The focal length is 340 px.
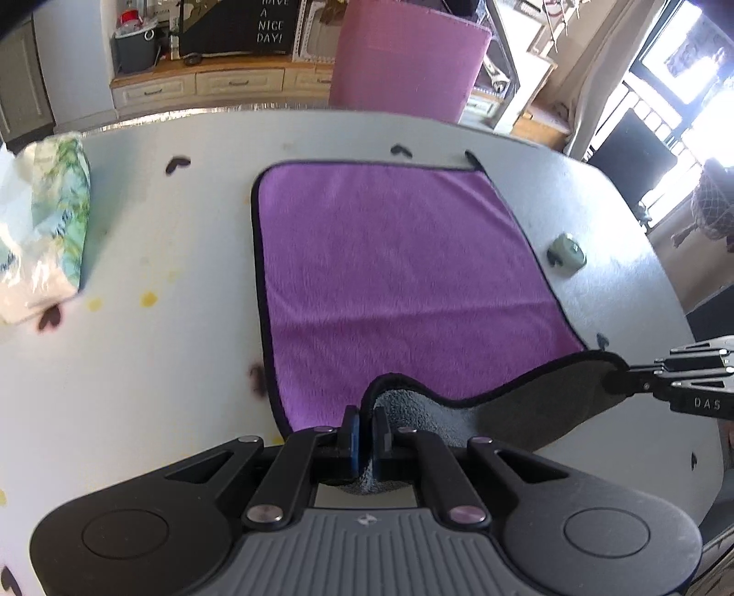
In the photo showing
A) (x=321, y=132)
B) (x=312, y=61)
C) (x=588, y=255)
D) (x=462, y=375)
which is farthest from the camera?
(x=312, y=61)

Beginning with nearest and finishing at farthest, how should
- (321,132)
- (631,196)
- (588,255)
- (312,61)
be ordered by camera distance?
(321,132)
(588,255)
(631,196)
(312,61)

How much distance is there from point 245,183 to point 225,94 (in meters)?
1.75

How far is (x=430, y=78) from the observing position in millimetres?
1385

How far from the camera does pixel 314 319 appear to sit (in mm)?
253

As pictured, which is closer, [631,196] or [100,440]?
[100,440]

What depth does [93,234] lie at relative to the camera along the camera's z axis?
23.5 cm

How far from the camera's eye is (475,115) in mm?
1940

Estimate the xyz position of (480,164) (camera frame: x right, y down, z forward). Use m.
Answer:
(0.155, -0.228, 0.405)

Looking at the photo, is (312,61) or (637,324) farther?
(312,61)

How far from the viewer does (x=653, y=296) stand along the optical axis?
42.2cm

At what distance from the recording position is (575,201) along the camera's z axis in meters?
0.45

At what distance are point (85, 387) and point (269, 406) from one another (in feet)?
0.48

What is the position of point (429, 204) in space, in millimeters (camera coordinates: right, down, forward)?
(66, -135, 337)

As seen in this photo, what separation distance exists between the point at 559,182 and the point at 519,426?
0.44 meters

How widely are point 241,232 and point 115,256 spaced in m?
0.12

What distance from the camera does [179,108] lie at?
1402mm

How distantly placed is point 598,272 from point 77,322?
0.59 m

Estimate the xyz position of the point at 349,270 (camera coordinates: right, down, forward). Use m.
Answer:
(-0.013, -0.052, 0.278)

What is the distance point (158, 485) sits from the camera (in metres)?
0.06

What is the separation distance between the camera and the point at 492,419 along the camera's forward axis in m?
0.24

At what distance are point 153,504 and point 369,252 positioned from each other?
263 mm
